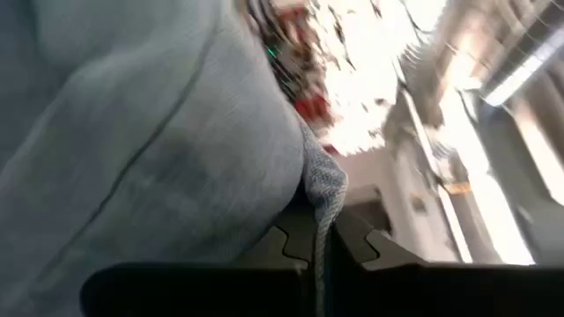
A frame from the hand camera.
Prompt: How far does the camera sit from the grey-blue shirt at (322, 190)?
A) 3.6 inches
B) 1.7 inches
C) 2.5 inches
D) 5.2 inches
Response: A) 3.6 inches

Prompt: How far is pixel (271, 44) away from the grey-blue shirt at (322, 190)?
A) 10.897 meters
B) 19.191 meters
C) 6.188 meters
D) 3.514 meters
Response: D) 3.514 meters

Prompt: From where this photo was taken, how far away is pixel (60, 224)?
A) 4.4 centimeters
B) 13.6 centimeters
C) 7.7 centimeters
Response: C) 7.7 centimeters

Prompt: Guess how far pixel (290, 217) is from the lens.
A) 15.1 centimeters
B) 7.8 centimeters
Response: B) 7.8 centimeters

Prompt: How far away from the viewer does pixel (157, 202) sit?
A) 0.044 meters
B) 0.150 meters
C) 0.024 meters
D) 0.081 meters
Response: D) 0.081 meters

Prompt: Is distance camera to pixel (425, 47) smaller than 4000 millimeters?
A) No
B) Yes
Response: B) Yes

